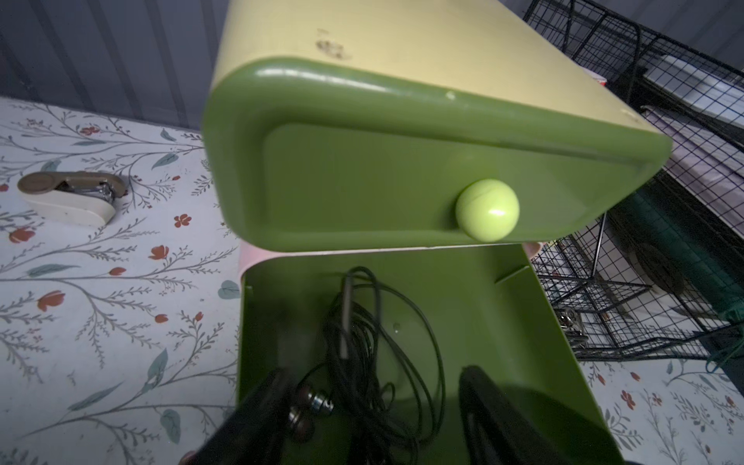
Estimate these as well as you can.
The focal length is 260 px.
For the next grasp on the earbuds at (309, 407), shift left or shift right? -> left
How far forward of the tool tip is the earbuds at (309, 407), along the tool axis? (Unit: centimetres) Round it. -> 2
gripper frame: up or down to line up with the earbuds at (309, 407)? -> down
